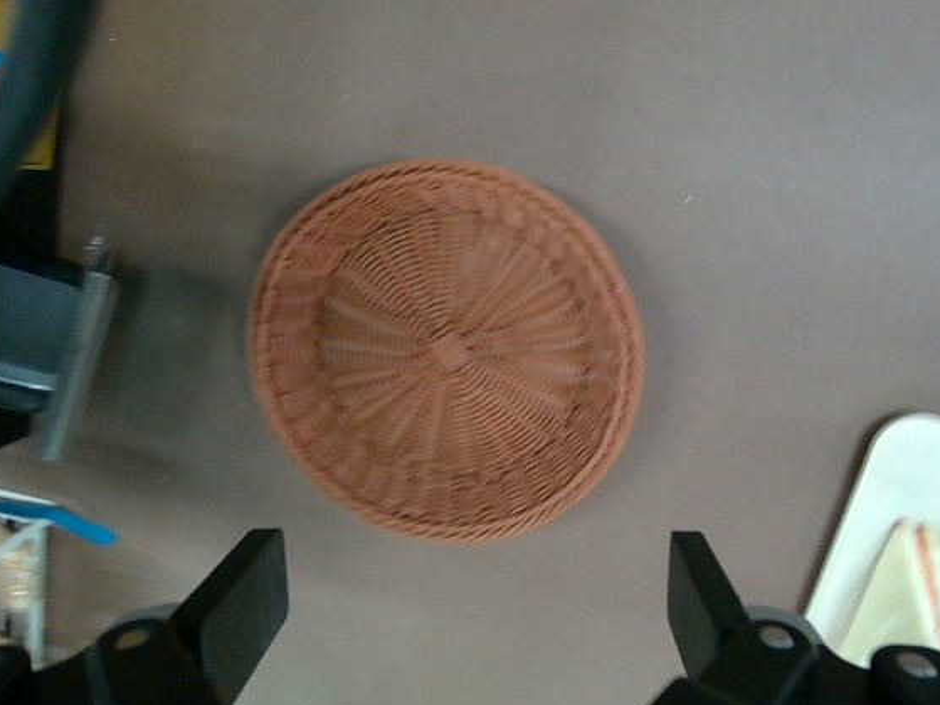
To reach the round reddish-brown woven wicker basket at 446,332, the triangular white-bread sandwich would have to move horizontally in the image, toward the left.
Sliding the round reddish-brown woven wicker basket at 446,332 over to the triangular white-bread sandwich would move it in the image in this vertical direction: down.
